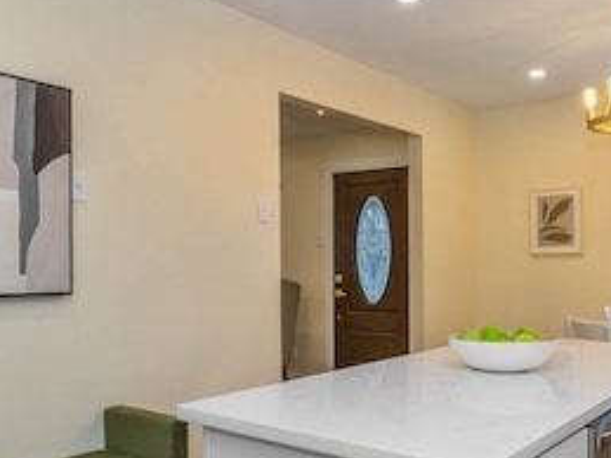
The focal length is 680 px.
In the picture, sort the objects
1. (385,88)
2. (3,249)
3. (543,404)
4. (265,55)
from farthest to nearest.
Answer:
(385,88)
(265,55)
(3,249)
(543,404)

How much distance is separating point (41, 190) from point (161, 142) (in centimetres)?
66

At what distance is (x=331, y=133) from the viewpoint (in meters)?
6.15

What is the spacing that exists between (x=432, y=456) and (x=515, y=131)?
4784mm

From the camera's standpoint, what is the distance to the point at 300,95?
4.01 meters

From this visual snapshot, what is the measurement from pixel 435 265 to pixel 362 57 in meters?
1.71

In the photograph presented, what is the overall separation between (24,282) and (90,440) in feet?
2.39

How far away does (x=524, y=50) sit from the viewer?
159 inches

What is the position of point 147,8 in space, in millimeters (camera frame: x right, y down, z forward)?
(-692, -985, 3187)

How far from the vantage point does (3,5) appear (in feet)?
8.90

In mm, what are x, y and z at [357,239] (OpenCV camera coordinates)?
(492, 104, 6059)

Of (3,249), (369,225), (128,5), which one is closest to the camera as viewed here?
(3,249)

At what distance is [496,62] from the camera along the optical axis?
14.2 feet

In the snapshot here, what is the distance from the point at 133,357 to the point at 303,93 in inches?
72.0

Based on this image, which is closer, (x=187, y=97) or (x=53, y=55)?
(x=53, y=55)

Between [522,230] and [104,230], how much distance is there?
3521 mm

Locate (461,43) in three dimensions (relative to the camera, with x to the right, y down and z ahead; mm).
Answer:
(934, -1086, 3969)

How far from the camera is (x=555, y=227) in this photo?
201 inches

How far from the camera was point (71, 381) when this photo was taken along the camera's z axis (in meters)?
2.82

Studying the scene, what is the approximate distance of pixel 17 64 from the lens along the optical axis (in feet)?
8.92

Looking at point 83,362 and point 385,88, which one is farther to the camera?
point 385,88

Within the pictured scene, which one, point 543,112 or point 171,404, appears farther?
point 543,112

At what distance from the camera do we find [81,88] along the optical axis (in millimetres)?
2924
